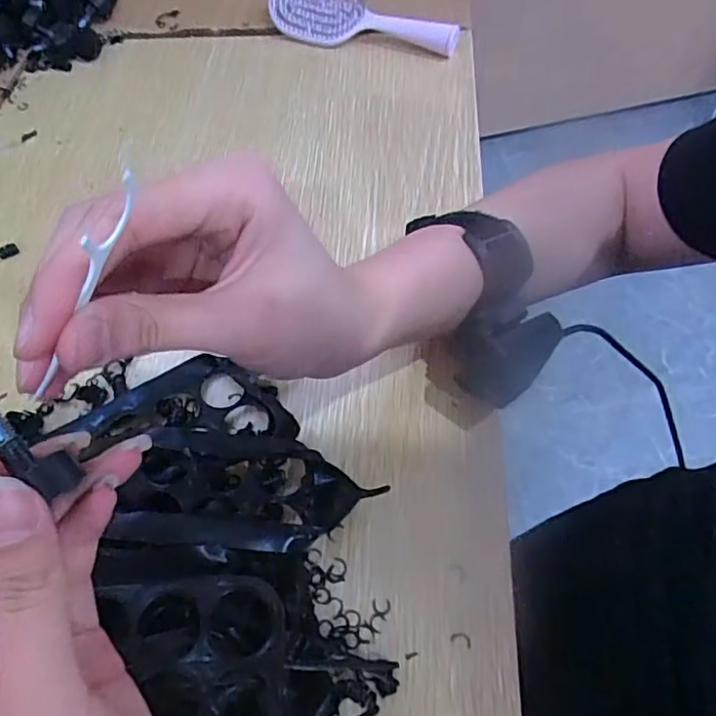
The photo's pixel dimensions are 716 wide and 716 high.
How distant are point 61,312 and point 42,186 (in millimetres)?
352

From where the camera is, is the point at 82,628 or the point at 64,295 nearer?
the point at 64,295

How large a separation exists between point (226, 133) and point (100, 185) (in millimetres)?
106

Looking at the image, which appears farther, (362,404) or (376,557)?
(362,404)

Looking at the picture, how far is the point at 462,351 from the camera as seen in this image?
12.47 inches

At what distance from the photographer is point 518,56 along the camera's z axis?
1253mm

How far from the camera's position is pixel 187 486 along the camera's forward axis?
286mm

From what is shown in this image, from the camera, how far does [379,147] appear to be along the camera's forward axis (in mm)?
451

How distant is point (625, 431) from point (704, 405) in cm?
16.6

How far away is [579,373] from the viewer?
1.22 m

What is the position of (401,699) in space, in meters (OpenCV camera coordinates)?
(0.018, 0.145, 0.261)

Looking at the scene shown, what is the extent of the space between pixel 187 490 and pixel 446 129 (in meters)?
0.33

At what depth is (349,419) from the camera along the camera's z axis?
0.33 metres

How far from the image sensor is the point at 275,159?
45.1 centimetres

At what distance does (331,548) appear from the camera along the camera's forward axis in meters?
0.29

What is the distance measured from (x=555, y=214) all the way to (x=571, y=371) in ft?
3.09

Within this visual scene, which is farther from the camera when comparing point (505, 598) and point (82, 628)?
point (505, 598)

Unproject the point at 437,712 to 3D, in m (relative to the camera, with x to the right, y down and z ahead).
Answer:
(0.033, 0.149, 0.259)

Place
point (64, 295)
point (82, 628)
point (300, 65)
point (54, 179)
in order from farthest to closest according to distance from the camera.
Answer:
point (300, 65), point (54, 179), point (82, 628), point (64, 295)

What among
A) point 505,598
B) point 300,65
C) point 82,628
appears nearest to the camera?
point 82,628

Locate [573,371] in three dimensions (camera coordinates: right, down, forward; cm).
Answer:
(42.0, 2.7, 121.8)

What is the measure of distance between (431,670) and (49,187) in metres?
0.41

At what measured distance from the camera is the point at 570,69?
137.9 cm
